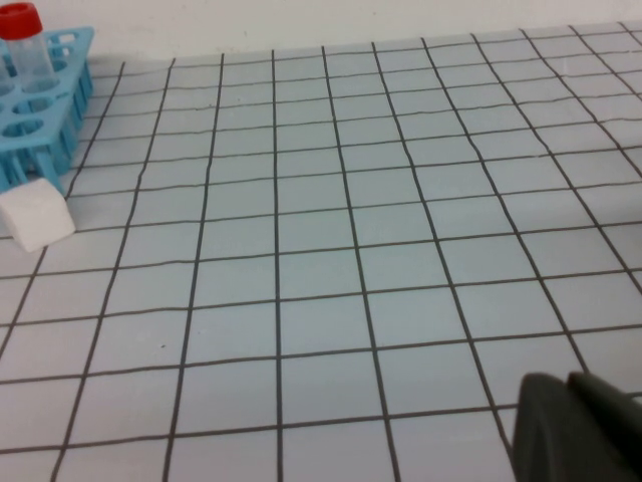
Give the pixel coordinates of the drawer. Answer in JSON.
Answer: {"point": null}
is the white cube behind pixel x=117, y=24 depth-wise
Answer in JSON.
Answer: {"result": false}
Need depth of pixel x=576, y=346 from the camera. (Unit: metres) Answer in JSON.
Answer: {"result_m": 0.283}
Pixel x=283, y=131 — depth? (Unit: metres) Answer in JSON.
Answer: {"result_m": 0.437}
